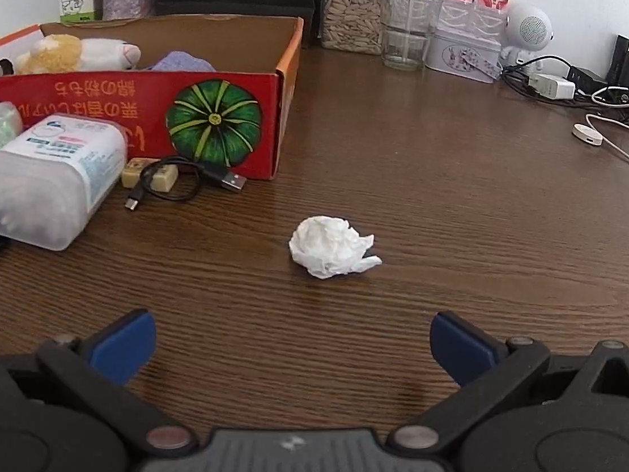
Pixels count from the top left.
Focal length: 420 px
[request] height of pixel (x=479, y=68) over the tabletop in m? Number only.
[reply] 0.018
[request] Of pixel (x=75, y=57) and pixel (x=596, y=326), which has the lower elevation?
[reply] pixel (x=596, y=326)
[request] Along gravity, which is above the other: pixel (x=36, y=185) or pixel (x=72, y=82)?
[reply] pixel (x=72, y=82)
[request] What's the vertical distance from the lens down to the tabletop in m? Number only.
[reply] 0.138
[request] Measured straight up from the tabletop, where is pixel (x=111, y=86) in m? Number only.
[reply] 0.062
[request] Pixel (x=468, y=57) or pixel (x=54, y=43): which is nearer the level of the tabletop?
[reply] pixel (x=468, y=57)
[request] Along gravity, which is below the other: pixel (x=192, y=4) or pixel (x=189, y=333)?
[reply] pixel (x=189, y=333)
